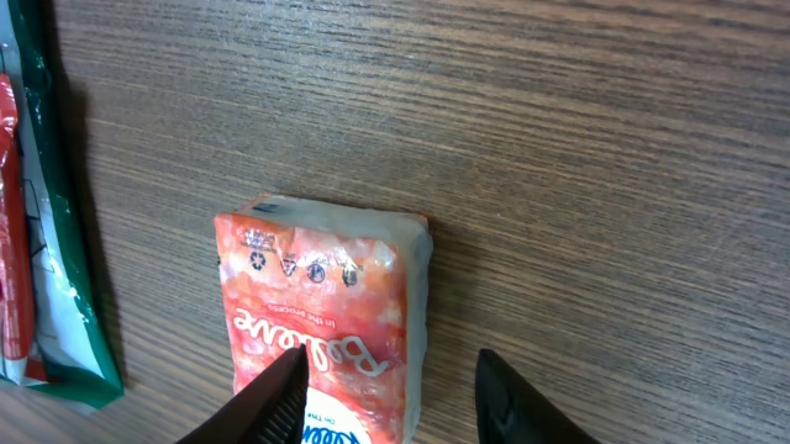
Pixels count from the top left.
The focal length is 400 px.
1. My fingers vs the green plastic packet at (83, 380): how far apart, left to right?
Left by 14.8 centimeters.
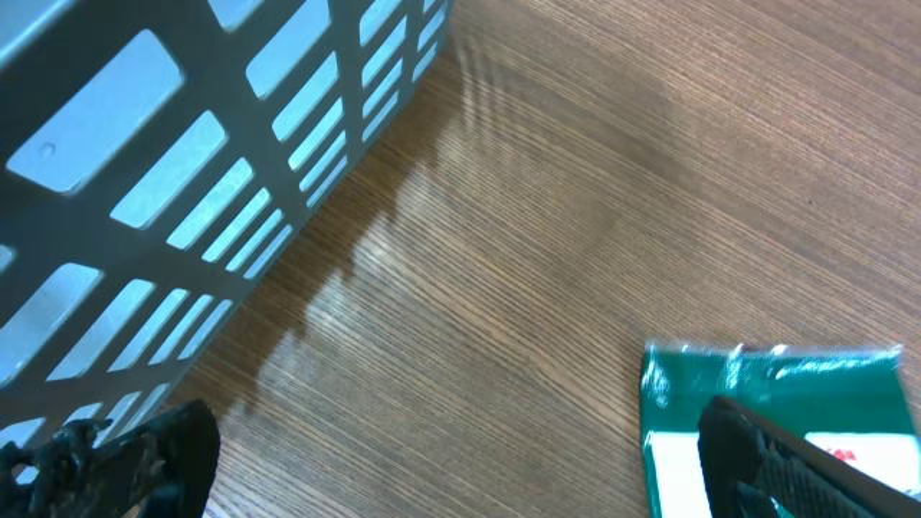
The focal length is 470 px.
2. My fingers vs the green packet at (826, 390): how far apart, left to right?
Right by 19.0 centimeters.
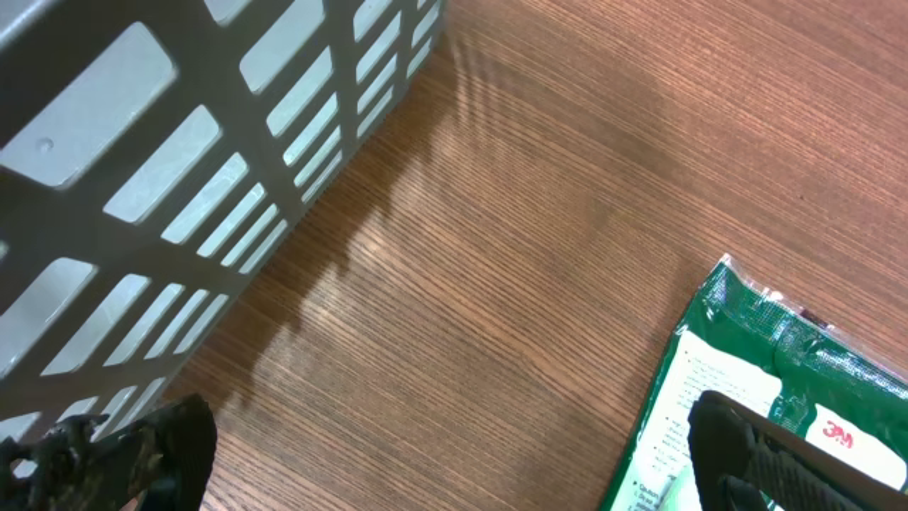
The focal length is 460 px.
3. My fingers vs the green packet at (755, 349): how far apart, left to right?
Right by 15.2 centimeters.
